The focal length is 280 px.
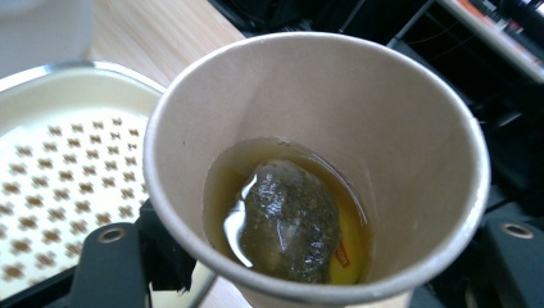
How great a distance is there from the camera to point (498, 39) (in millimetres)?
1126

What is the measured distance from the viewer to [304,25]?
7.024 ft

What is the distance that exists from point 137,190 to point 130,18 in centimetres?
34.3

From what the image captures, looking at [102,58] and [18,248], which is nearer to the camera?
[18,248]

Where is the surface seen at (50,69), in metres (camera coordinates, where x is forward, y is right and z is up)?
(0.155, -0.123, 0.047)

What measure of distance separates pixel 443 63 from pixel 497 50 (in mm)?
586

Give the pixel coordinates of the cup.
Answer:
[314, 167]

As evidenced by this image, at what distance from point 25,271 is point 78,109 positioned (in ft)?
0.301

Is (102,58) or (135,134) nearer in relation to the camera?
(135,134)

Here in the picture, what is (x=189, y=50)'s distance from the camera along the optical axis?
0.411 metres

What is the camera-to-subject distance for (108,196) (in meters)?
0.152

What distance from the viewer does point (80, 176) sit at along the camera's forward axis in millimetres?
151

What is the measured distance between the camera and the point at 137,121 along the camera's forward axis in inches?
7.28

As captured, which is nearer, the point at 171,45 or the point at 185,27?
the point at 171,45

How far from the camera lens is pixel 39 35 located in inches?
9.18

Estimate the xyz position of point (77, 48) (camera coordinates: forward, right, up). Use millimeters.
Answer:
(291, -204, 111)

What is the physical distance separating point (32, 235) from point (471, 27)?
1.513 metres

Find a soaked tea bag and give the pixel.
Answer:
(291, 221)

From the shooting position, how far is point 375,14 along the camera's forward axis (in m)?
1.907
